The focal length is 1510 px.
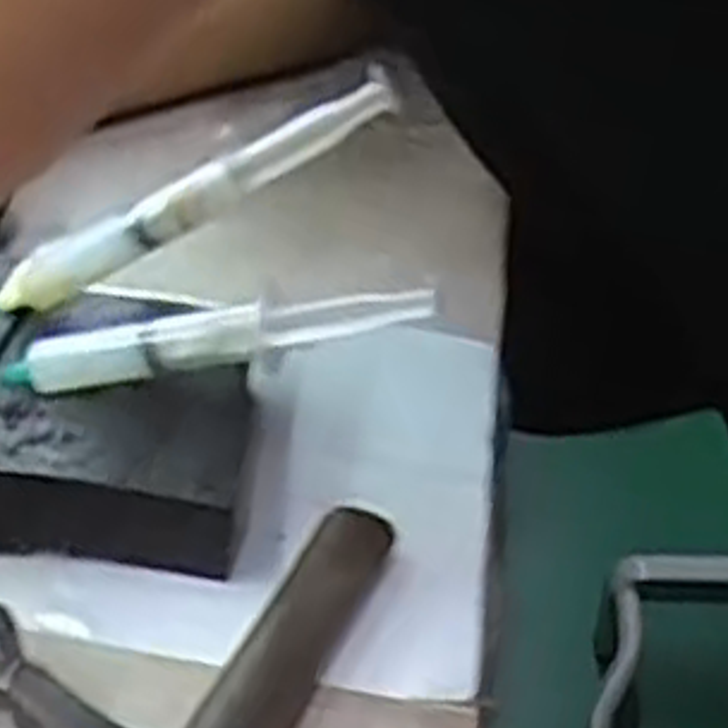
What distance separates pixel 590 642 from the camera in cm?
137.4

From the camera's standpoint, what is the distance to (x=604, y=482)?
50.79 inches

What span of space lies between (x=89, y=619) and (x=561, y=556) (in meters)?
0.936

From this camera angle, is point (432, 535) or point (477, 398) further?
point (477, 398)

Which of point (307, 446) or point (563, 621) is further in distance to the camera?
point (563, 621)

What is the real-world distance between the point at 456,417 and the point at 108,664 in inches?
6.22

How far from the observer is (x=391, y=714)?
1.351 feet

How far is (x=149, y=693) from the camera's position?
0.415 m

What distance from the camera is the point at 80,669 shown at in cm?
42.1

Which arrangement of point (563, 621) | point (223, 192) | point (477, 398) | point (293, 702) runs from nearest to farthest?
1. point (293, 702)
2. point (223, 192)
3. point (477, 398)
4. point (563, 621)

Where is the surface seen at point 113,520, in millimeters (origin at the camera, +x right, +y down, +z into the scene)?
(-74, 46, 443)

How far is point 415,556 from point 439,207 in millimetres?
198

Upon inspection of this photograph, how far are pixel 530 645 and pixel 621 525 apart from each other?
14.9 centimetres

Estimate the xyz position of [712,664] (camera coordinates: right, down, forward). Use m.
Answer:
(0.314, 0.272, 1.379)

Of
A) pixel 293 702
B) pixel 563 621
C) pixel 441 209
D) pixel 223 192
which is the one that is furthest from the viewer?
pixel 563 621

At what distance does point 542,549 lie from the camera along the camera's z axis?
1328 mm

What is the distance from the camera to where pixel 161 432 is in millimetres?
461

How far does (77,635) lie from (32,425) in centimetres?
6.8

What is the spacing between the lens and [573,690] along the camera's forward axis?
54.96 inches

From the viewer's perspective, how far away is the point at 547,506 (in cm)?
130.5

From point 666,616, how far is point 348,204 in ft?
2.751

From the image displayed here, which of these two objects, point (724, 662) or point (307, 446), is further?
point (724, 662)

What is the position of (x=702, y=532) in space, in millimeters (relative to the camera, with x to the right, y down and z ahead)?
(290, 146, 1322)
